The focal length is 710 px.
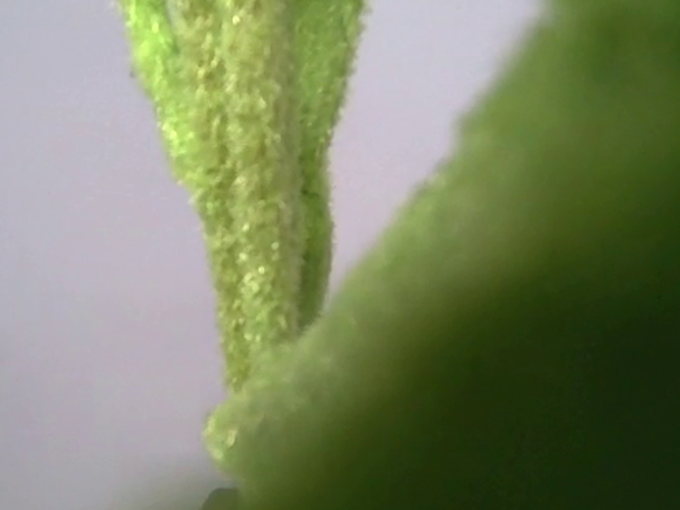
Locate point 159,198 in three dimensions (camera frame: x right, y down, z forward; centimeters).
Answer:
(-15.5, -4.8, 59.5)

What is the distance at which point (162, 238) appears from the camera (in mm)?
604

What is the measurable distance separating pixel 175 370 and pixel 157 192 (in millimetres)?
165

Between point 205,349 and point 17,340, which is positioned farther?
point 17,340

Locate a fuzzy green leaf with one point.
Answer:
(639, 365)

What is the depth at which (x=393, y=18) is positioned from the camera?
502 millimetres

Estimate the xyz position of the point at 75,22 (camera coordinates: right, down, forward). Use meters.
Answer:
(-0.223, -0.195, 0.579)

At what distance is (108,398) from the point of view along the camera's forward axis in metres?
0.668

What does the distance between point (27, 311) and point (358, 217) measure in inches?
14.12

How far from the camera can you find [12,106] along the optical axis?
2.031 feet

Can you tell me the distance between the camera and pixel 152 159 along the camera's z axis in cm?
58.7

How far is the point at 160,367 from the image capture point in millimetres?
639

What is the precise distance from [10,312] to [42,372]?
0.068 metres

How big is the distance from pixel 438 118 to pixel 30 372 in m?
0.476

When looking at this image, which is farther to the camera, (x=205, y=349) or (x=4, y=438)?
(x=4, y=438)

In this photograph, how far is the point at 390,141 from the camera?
1.709ft

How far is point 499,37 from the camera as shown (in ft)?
1.594
